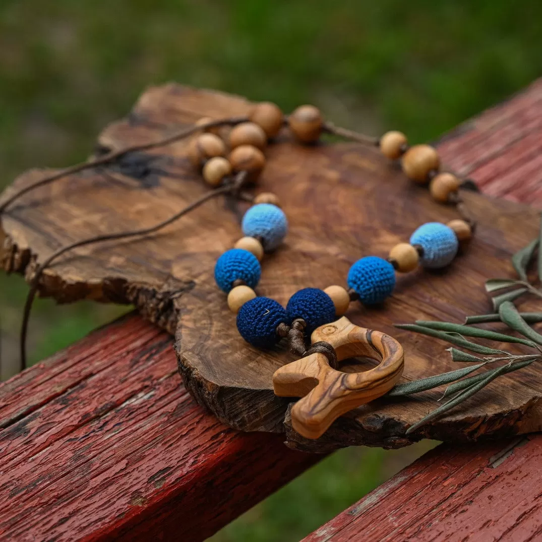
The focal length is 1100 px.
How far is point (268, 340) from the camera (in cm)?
45.7
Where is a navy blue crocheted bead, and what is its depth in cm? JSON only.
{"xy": [260, 321], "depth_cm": 45.5}
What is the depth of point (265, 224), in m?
0.524
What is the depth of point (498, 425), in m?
0.428
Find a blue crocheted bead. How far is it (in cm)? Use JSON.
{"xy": [371, 279], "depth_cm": 48.7}
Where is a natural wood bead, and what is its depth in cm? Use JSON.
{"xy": [420, 163], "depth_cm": 57.9}
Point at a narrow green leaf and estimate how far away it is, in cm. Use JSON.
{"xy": [473, 332], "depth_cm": 46.2}
